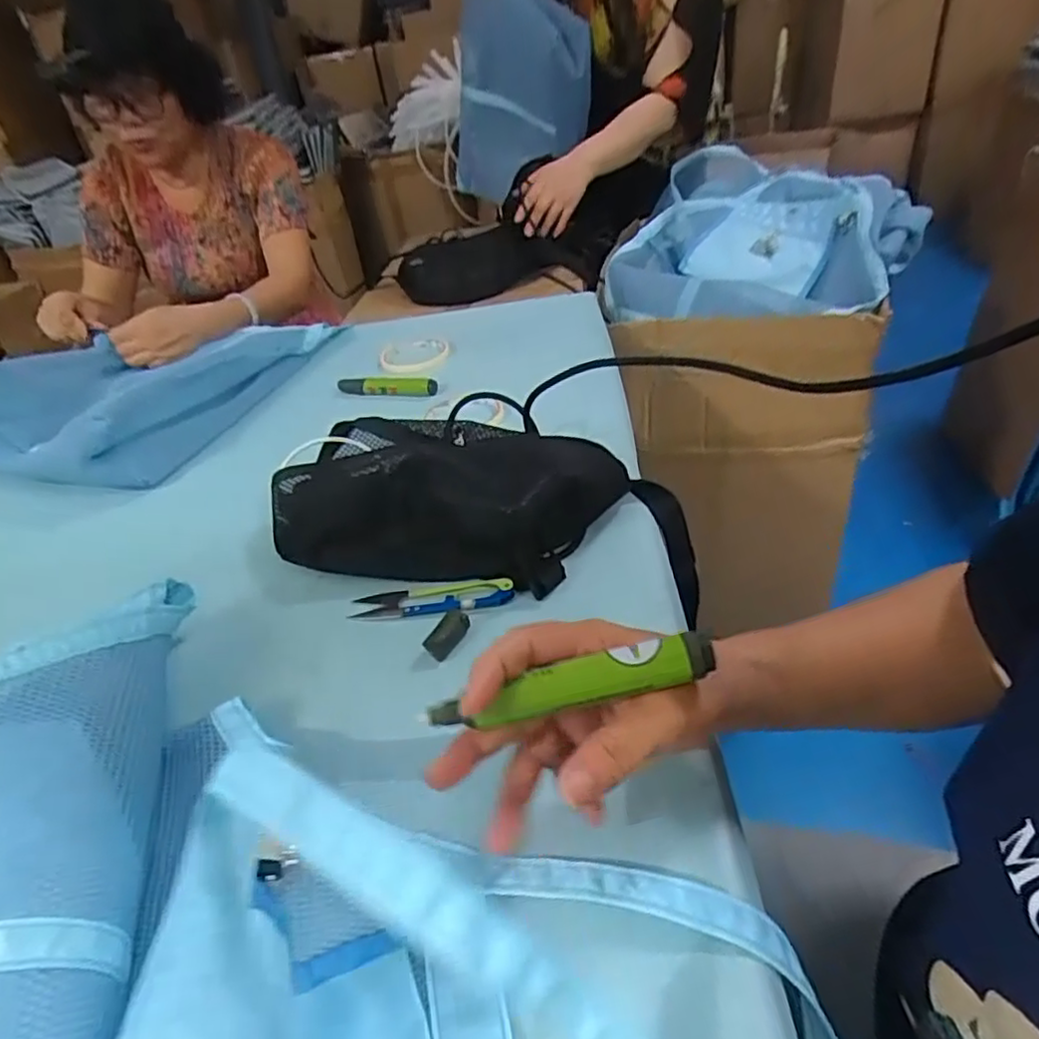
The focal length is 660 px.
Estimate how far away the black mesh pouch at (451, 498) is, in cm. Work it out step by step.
Opposite edges: (271, 480), (599, 519)
Real size across the view ~ 25.9 cm
Size in pixels = sqrt((599 - 271)**2 + (519 - 480)**2) = 330 px
Distance from the camera = focal length * real size / size in pixels = 660 * 25.9 / 330 = 51.8 cm
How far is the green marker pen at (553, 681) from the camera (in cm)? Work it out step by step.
Opposite edges: (427, 717), (713, 651)
Real size across the view ~ 11.7 cm
Size in pixels = sqrt((713 - 427)**2 + (717 - 651)**2) = 294 px
Distance from the camera = focal length * real size / size in pixels = 660 * 11.7 / 294 = 26.3 cm
